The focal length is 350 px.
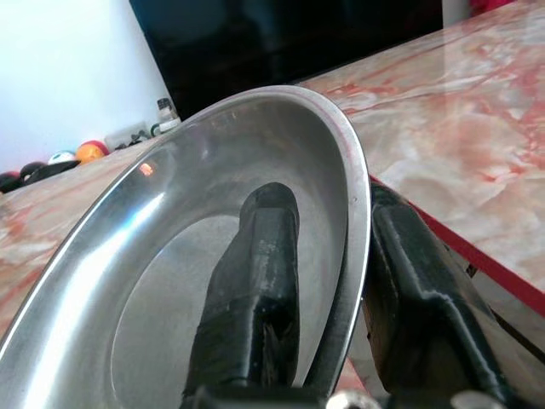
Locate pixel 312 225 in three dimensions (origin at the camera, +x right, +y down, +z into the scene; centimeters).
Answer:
(1.5, 0.8, 12.0)

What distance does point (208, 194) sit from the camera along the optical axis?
190 millimetres

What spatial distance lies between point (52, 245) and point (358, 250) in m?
0.451

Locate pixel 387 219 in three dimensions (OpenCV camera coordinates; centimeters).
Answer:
(2.6, 0.4, 7.4)

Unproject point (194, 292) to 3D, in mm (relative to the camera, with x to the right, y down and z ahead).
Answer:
(-35, 42, 157)

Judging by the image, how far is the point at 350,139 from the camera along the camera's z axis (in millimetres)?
97

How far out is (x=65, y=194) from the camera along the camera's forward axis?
59.7 centimetres

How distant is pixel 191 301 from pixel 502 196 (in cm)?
23.1

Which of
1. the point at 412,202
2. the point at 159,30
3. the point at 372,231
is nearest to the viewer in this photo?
the point at 372,231

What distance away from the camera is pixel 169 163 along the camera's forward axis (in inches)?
7.83

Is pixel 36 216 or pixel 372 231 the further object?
pixel 36 216

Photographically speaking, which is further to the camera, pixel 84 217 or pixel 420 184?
pixel 420 184

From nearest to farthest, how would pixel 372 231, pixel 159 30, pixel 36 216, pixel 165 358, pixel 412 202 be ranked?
pixel 372 231 < pixel 165 358 < pixel 412 202 < pixel 36 216 < pixel 159 30

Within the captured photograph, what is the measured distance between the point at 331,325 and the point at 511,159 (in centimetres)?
29.4

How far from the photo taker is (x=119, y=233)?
20.5cm

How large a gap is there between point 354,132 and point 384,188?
0.020m

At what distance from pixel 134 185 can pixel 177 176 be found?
2.8 centimetres

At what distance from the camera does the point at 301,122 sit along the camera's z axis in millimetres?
130

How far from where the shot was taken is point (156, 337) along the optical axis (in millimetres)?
154

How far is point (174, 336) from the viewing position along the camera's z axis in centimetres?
14.7

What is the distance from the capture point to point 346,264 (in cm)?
6.8

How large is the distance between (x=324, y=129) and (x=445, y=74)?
1.683 feet
